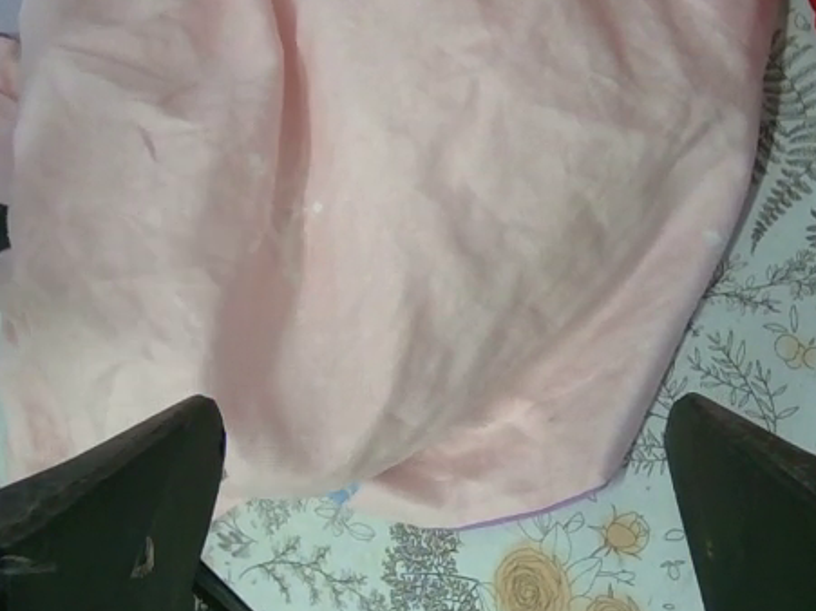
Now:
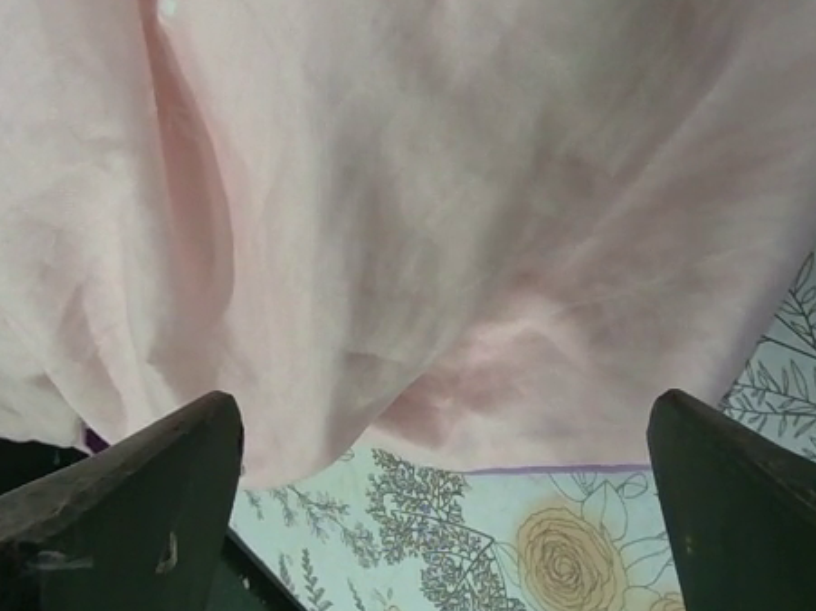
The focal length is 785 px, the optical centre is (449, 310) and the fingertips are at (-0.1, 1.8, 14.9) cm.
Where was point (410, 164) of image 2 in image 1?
[443, 293]
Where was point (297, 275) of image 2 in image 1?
[364, 360]
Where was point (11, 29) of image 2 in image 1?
[183, 182]
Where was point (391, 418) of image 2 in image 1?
[406, 488]
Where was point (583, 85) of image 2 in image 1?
[543, 259]
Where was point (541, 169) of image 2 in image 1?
[516, 309]
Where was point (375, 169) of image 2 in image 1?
[423, 294]
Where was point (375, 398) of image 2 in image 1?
[393, 450]
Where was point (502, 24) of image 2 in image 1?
[501, 223]
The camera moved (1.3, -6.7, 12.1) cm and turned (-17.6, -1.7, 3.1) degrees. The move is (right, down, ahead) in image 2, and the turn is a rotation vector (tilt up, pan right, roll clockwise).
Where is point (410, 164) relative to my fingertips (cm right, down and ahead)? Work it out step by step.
Match in image 1: (443, 293)
Lens distortion: small
With the camera's turn undone = (443, 293) rotated by (17.6, 1.7, -3.1) degrees = (459, 42)
Shift in y = 42 - 164 = -122 px
Pixels from centre = 42 - 310 = -268 px
Depth = (focal length · move down - pixels from centre · move ahead) / shift = (785 · (-6.7) - (-268) · 12.1) / (-122) = (-5259.5 - (-3242.8)) / (-122) = -2016.7 / (-122) = 16.5 cm
Right of the camera = (x - centre x) · depth / focal length = (410 - 449) · 16.5 / 785 = -0.8 cm
Down from the camera = (y - centre y) · depth / focal length = (164 - 310) · 16.5 / 785 = -3.1 cm
Offset = (right, down, depth) - fingertips = (-0.8, -3.1, 16.5) - (-0.1, 1.8, 14.9) = (-0.7, -4.9, 1.6) cm
Between the fingers? no
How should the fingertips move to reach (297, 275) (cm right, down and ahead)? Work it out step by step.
Match in image 1: (364, 360)
Lens distortion: small
With the camera's turn undone = (364, 360) rotated by (17.6, 1.7, -3.1) degrees = (382, 119)
Shift in y = 119 - 275 = -156 px
Pixels from centre = 119 - 310 = -191 px
Depth = (focal length · move down - pixels from centre · move ahead) / shift = (785 · (-6.7) - (-191) · 12.1) / (-156) = (-5259.5 - (-2311.1)) / (-156) = -2948.4 / (-156) = 18.9 cm
Right of the camera = (x - centre x) · depth / focal length = (297 - 449) · 18.9 / 785 = -3.7 cm
Down from the camera = (y - centre y) · depth / focal length = (275 - 310) · 18.9 / 785 = -0.8 cm
Offset = (right, down, depth) - fingertips = (-3.7, -0.8, 18.9) - (-0.1, 1.8, 14.9) = (-3.6, -2.6, 4.0) cm
Between the fingers? no
